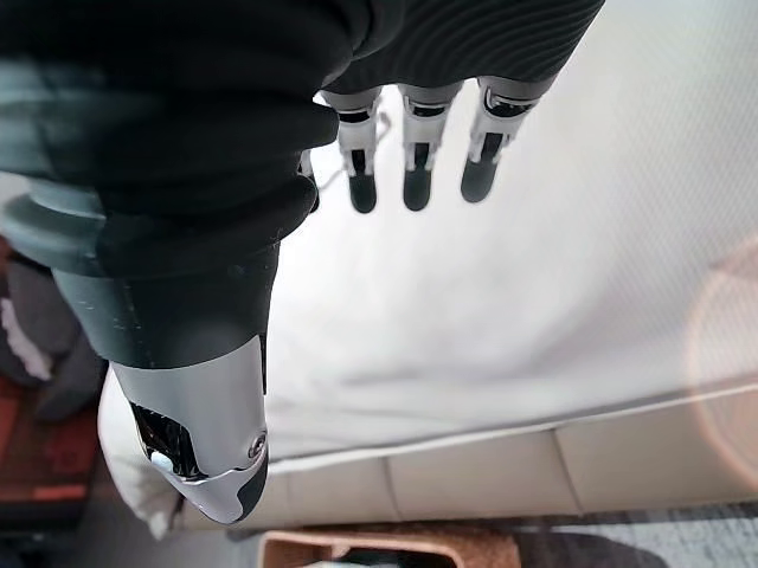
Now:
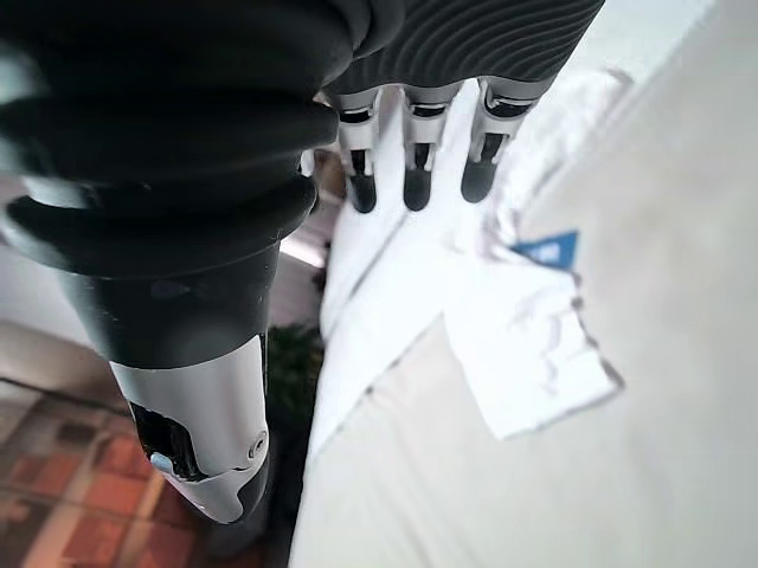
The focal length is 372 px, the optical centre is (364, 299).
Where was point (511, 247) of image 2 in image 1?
hidden
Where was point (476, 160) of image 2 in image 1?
on the gripper
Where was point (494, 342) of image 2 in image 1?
hidden
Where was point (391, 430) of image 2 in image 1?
hidden
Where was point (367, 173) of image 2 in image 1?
on the gripper
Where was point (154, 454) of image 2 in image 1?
on the gripper
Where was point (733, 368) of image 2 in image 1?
hidden
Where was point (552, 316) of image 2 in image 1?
hidden
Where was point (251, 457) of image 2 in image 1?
on the gripper
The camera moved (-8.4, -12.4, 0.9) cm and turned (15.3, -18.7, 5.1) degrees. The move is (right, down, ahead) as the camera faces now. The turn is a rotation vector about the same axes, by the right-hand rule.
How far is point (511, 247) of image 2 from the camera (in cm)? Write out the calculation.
In image 1: hidden, so can't triangulate
Depth: about 49.8 cm
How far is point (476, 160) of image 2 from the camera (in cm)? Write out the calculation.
In image 1: it moves with the camera, so can't triangulate
Depth: about 15.1 cm
